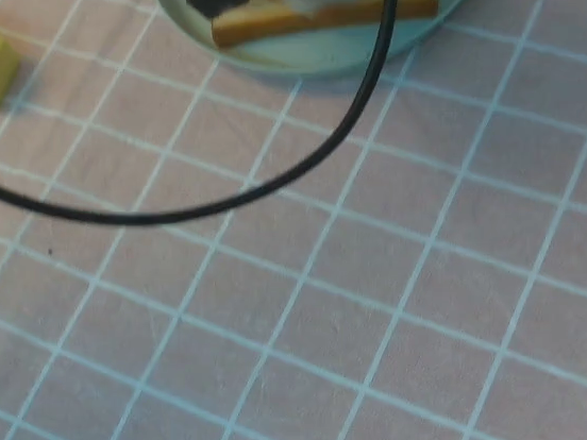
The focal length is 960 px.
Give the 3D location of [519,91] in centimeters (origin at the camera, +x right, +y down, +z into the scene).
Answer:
(11.1, -6.3, 49.9)

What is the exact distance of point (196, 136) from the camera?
0.508 meters

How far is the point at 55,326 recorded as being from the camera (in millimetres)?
465

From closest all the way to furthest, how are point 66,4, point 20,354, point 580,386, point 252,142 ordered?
point 580,386 < point 20,354 < point 252,142 < point 66,4

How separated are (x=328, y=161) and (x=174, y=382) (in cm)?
13.6

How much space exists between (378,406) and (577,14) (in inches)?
9.07

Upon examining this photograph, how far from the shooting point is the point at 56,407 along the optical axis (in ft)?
1.463

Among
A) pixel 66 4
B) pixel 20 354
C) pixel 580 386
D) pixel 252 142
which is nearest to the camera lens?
pixel 580 386

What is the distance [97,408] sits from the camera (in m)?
0.444

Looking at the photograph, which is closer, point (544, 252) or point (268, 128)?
point (544, 252)

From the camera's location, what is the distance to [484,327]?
1.455 ft

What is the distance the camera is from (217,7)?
0.457m

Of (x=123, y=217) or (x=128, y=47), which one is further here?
(x=128, y=47)

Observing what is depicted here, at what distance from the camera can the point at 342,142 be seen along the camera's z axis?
496 mm

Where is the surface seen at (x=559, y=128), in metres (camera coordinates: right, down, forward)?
(0.127, -0.044, 0.487)

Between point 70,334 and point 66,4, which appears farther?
point 66,4

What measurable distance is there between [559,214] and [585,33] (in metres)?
0.103

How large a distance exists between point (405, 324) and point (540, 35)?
0.171m

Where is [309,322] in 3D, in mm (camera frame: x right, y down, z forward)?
(8, 48, 453)

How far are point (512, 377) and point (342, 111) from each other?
16.1 cm

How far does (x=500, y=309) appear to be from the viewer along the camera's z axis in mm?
446

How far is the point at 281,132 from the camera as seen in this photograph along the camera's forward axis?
0.504 m

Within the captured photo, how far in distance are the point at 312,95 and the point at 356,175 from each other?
54 millimetres
